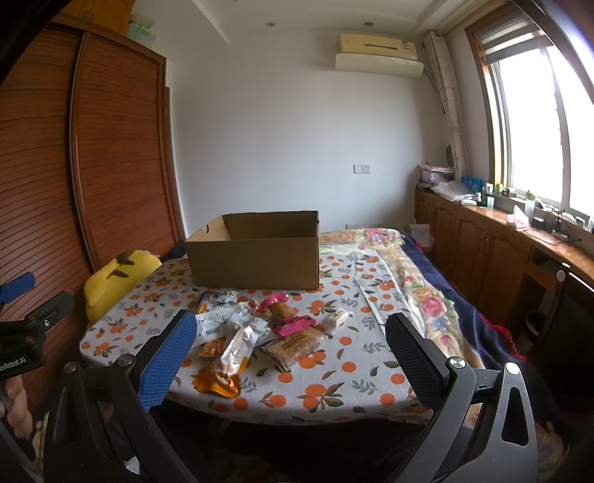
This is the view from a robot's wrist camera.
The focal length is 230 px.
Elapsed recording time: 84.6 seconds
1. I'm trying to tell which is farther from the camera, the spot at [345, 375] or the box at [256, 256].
box
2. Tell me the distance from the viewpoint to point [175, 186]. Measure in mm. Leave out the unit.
2161
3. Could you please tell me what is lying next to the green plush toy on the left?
The plush toy is yellow, not green.
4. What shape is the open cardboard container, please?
Rectangular.
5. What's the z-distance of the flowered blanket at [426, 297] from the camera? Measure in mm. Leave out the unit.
785
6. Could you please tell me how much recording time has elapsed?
The elapsed recording time is 84.6 seconds.
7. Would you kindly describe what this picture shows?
A bedroom with an open cardboard box and a pile of packaged items on a patterned cloth, with a wooden wardrobe on the left, a window on the right and gripper jaws in the foreground.
